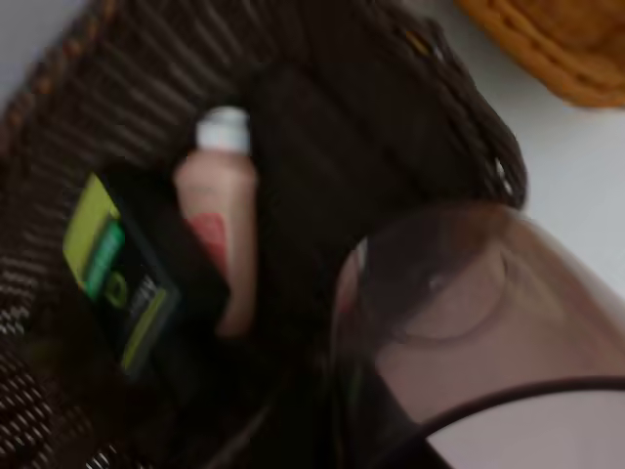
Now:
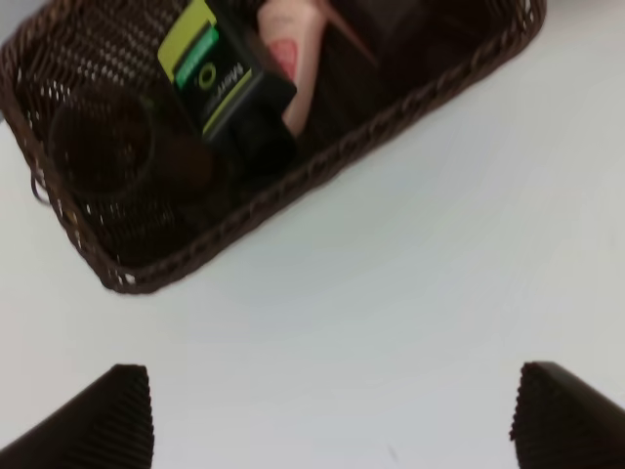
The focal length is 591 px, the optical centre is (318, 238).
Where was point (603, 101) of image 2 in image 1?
out of view
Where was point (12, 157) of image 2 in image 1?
out of view
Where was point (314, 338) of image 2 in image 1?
out of view
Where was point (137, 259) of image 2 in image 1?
out of view
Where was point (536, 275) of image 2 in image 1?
out of view
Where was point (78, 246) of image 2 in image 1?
out of view
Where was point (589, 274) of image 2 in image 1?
out of view
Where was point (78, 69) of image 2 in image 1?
out of view
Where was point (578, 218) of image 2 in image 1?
out of view
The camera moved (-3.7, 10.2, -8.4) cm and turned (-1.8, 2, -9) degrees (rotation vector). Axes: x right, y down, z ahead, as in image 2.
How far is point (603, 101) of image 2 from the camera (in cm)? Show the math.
Same point in image 1: out of view, so can't triangulate
Estimated depth ≈ 38.5 cm
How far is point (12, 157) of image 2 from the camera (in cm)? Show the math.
Same point in image 1: out of view, so can't triangulate
Estimated depth ≈ 46.6 cm
